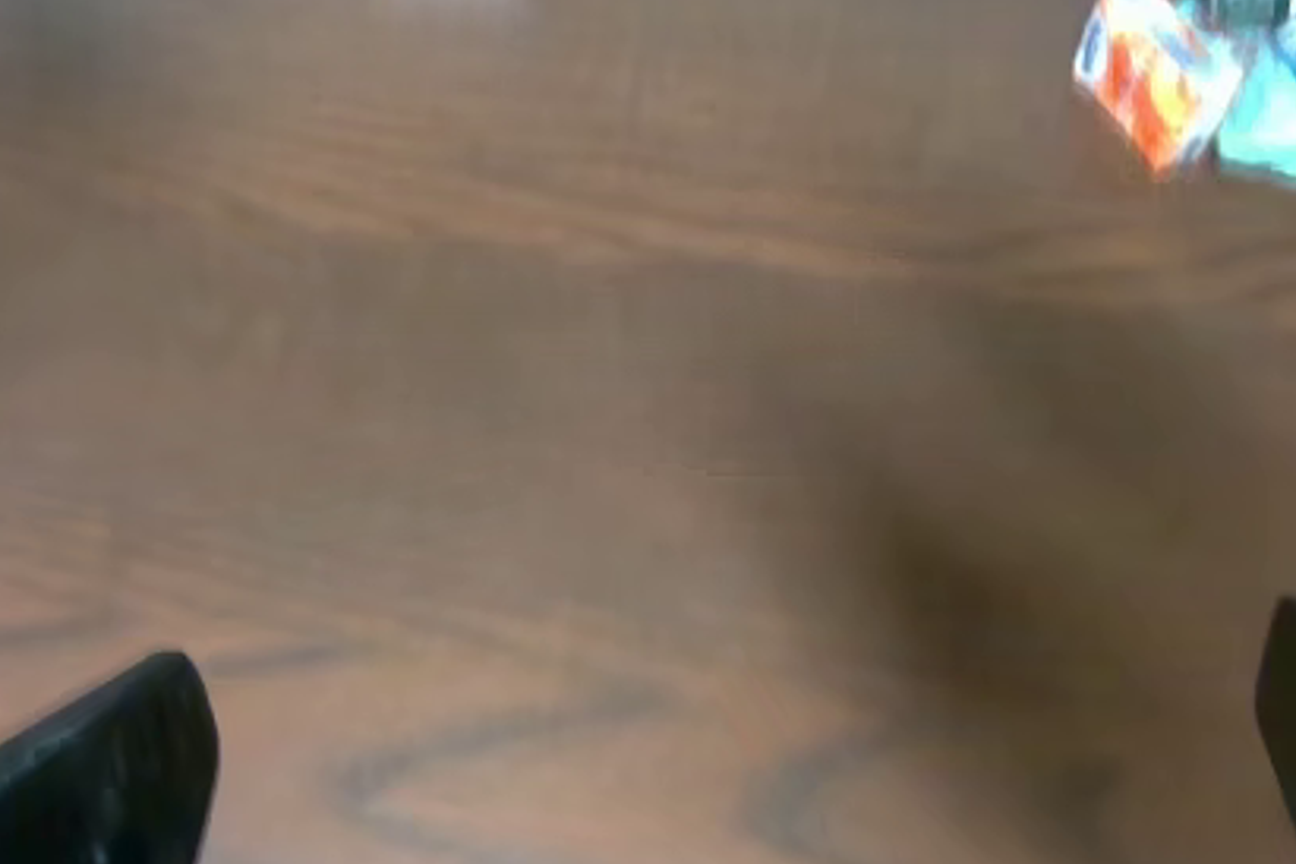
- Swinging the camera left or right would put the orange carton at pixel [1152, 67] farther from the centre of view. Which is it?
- Left.
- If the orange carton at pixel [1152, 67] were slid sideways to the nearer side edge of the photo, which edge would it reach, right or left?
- Right.
